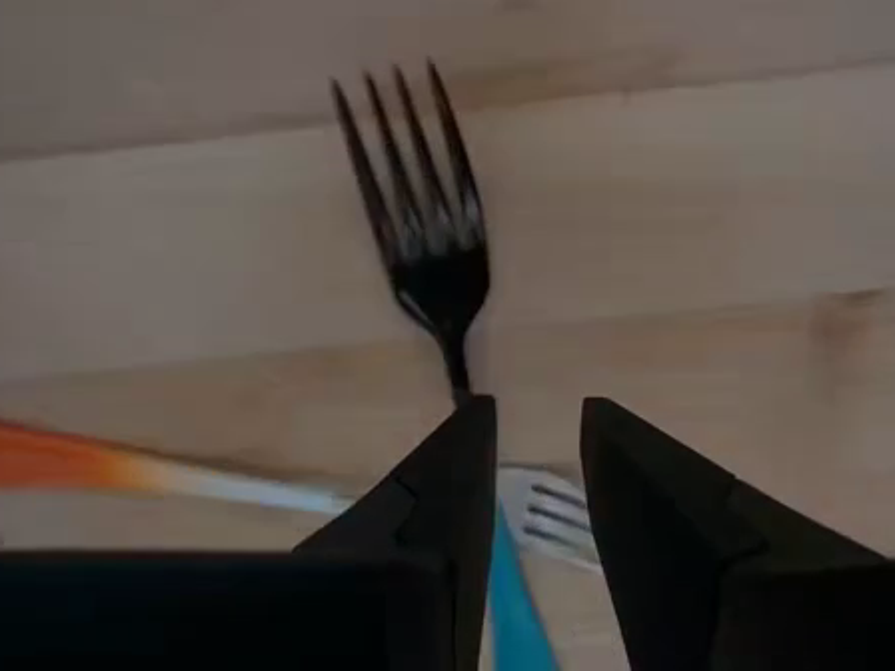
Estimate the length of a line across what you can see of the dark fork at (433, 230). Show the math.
Real size: about 2.3 cm
Edges: (379, 247), (482, 216)
Size in the image = sqrt((482 - 379)^2 + (247 - 216)^2) = 108 px
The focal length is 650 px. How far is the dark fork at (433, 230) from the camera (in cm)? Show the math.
Distance = focal length * real size / size in the image = 650 * 2.3 / 108 = 13.8 cm
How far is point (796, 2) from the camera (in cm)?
12.6
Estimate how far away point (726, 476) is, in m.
0.075
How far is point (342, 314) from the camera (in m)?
0.145
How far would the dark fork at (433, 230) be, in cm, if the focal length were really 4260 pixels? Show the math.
Distance = focal length * real size / size in the image = 4260 * 2.3 / 108 = 90.7 cm
